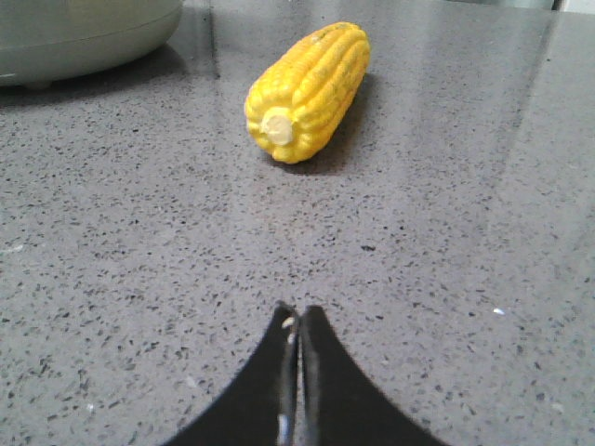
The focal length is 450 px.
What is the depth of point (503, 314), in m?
0.173
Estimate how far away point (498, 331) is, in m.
0.167
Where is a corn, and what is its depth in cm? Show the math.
Pixel: (309, 89)
Edges: (280, 58), (342, 119)
Size in pixels = √((342 − 280)² + (119 − 58)²) = 87 px
Real size ≈ 4.8 cm
Depth = focal length × real size ÷ size in pixels = 450 × 4.8 ÷ 87 = 24.8 cm
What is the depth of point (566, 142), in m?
0.287
